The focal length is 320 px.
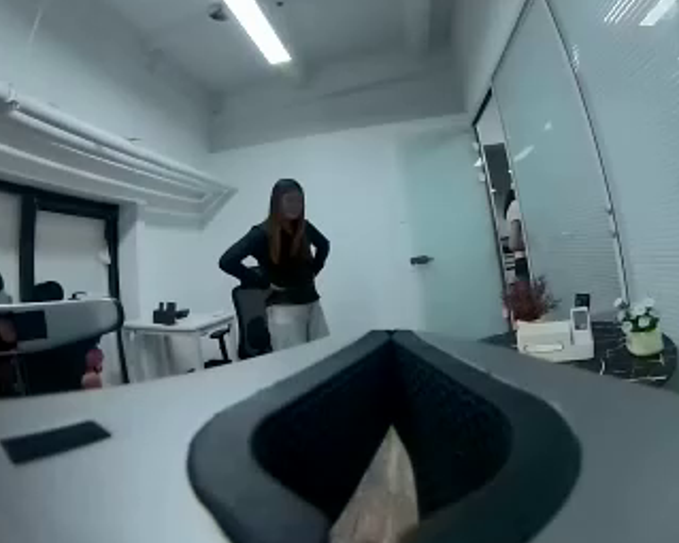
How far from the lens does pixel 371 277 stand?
332.3 centimetres

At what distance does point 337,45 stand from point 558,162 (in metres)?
2.774

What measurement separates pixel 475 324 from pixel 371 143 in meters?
2.160

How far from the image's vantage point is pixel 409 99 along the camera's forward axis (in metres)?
3.074

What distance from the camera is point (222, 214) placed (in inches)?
145.28

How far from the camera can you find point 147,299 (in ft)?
9.591

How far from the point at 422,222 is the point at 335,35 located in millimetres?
2193

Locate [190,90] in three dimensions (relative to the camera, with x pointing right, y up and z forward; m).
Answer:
(-1.804, 1.964, 3.232)

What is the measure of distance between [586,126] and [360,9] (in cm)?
252.3

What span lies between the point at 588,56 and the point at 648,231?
732 mm

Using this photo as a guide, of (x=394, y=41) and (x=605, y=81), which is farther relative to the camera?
(x=394, y=41)

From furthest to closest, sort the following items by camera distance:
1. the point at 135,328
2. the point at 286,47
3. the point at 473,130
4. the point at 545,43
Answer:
1. the point at 473,130
2. the point at 135,328
3. the point at 286,47
4. the point at 545,43

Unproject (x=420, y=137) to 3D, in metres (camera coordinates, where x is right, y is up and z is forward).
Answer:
(0.830, 1.373, 3.068)

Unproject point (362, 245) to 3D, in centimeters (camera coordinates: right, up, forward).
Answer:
(23.5, 25.4, 331.3)

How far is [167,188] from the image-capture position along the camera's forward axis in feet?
10.219

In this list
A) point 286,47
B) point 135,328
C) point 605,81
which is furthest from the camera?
point 135,328

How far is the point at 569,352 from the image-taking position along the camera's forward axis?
91.4 centimetres

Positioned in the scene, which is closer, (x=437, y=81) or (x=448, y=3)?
(x=448, y=3)

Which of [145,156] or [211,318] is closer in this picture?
[145,156]

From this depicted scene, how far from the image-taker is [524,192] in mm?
1935

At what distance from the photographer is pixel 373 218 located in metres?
3.258

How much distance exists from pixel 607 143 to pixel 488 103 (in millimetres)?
1806

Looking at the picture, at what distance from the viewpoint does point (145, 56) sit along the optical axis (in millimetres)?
2507
